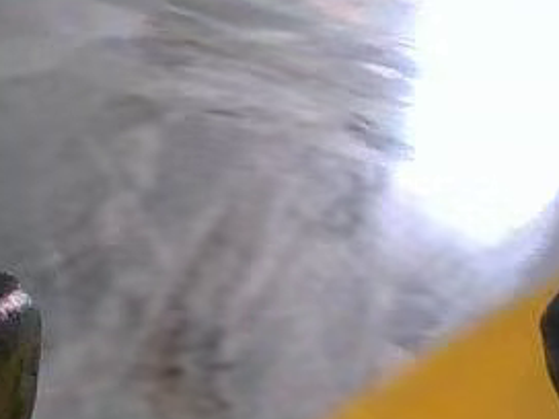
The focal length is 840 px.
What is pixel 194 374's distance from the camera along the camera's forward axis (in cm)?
105.0

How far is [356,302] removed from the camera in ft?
4.042

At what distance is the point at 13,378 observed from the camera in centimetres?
9.1

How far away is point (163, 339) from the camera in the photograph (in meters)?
1.083

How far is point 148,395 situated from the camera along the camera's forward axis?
100.6cm

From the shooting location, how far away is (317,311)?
120.1cm
